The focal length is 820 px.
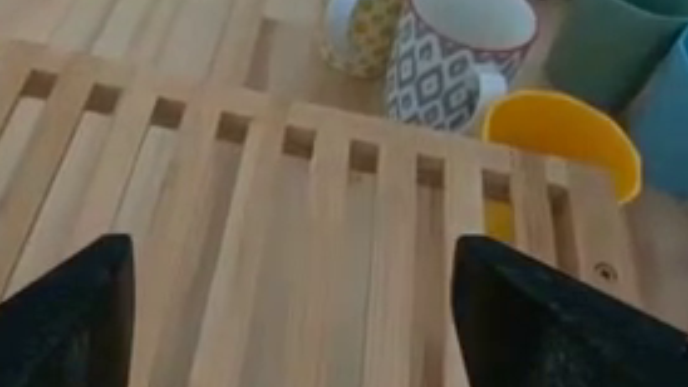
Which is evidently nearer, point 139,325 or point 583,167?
point 139,325

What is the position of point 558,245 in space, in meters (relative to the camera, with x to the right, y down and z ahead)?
(0.082, 0.019, 0.334)

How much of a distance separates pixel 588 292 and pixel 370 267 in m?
0.21

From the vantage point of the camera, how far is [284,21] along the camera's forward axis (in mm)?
634

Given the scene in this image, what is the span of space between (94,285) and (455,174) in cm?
25.8

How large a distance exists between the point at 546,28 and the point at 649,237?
0.21 meters

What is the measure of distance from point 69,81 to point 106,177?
0.05 metres

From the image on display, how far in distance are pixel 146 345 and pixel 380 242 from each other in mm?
94

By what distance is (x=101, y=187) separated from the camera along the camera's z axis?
29.1 centimetres

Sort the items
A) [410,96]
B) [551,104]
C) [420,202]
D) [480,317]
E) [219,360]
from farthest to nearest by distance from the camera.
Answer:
[410,96]
[551,104]
[420,202]
[219,360]
[480,317]

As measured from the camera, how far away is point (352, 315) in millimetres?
295

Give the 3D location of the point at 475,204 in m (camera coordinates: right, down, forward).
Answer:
(0.049, 0.004, 0.325)

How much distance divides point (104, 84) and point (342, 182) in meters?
0.10

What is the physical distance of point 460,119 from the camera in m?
0.52

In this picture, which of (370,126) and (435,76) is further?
(435,76)

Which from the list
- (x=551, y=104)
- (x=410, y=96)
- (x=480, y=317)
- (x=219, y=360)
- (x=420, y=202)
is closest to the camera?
(x=480, y=317)

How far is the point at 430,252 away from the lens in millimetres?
311

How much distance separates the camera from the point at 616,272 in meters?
0.32

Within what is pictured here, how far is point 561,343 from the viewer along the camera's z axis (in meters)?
0.08

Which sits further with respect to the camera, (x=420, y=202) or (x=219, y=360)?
(x=420, y=202)

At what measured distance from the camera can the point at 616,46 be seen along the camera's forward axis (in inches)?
23.59

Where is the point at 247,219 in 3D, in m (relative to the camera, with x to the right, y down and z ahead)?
(-0.036, 0.009, 0.294)

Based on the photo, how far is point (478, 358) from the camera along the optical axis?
0.335ft
